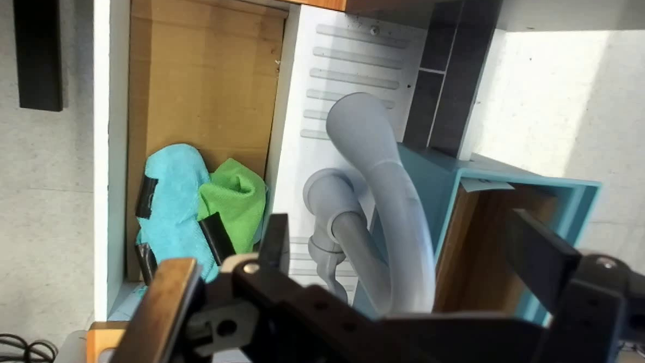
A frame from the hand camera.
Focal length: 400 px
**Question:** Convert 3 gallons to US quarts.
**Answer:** 12 quarts

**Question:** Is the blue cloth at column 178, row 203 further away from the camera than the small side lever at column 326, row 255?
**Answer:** yes

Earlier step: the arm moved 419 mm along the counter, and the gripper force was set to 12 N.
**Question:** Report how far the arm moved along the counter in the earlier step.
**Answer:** 419 mm

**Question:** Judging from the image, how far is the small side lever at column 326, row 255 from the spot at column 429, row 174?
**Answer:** approximately 13.4 cm

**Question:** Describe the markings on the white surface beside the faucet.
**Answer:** It has a row of parallel grey ridges or grooves running across it.

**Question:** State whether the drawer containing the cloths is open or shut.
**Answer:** It's open.

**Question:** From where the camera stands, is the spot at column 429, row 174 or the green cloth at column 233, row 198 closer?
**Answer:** the spot at column 429, row 174

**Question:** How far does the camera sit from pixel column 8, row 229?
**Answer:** approximately 88.5 cm

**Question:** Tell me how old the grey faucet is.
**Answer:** I can't tell the faucet's age from a photo.

